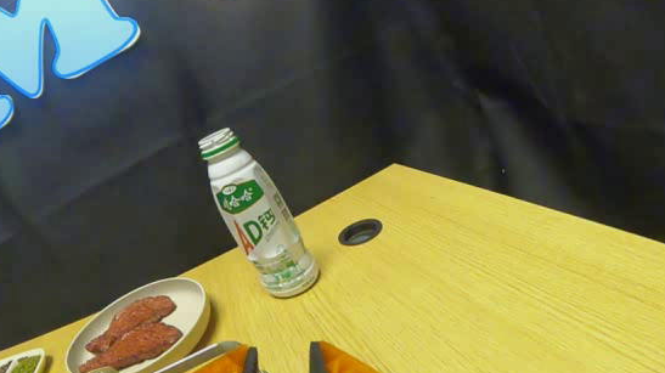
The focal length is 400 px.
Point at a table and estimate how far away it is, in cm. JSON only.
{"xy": [567, 346], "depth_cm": 17.8}
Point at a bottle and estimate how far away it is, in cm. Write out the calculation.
Location: (259, 215)
Opposite edges: (229, 228), (283, 198)
Size in pixels = √((283 - 229)² + (228 - 198)²) = 62 px
Actual size ≈ 5.7 cm
Distance from the camera = focal length × actual size / size in pixels = 400 × 5.7 / 62 = 36.8 cm
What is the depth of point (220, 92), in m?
0.576
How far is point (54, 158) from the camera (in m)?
0.532
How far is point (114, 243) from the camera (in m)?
0.577
